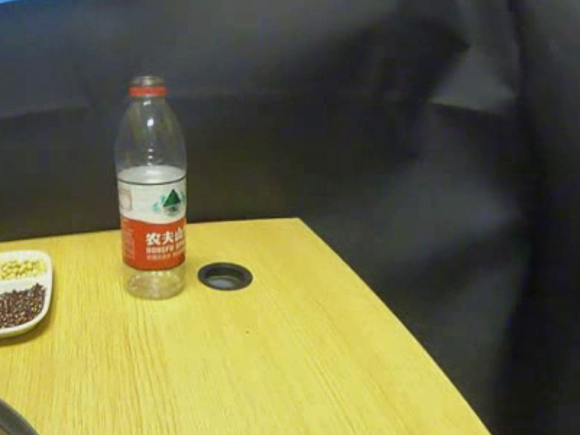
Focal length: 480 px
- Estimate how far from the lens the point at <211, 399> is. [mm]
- Its depth is about 295 millimeters.
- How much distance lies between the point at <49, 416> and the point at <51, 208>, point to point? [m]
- I get 0.342 meters.
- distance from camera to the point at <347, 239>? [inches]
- Roughly 26.1 inches from the viewpoint.
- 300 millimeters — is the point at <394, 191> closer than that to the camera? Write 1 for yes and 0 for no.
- 0
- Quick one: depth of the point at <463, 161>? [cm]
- Around 64.1 centimeters.
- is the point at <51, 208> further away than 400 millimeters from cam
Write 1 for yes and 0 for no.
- 1
